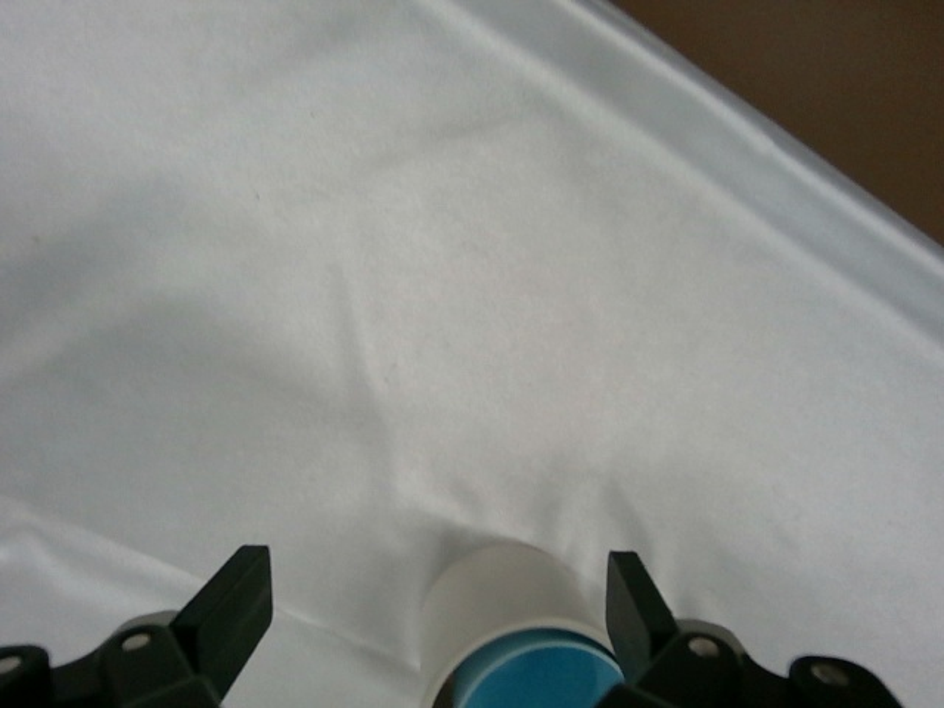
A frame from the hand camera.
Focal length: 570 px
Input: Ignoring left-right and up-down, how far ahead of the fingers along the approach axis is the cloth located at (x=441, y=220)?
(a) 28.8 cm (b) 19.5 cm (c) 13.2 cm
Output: c
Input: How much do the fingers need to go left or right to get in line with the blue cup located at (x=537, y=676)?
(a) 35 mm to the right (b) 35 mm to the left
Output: a
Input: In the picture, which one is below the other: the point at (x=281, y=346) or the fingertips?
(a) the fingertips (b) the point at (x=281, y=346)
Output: a
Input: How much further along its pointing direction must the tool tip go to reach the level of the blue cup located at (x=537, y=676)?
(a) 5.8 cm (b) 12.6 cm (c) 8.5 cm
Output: a
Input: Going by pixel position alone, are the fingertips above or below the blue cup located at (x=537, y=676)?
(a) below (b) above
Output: b
